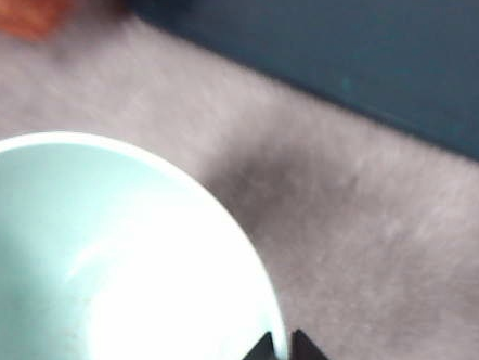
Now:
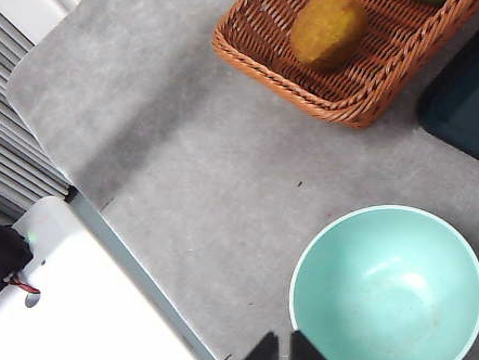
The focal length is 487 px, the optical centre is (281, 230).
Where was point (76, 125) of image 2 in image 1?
out of view
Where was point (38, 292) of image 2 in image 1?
out of view
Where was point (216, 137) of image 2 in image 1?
out of view
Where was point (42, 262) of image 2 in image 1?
out of view
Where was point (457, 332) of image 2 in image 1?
out of view
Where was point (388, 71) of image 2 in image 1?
out of view
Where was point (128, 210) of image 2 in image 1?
out of view
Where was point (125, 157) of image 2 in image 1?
out of view
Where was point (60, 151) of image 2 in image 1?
out of view
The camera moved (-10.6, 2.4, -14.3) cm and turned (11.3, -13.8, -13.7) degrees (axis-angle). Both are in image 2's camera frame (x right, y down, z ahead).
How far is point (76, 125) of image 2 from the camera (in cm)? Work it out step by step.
Match in image 1: out of view, so can't triangulate
Depth ≈ 58.3 cm
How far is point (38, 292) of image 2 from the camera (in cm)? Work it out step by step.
Match in image 1: out of view, so can't triangulate
Depth ≈ 48.7 cm
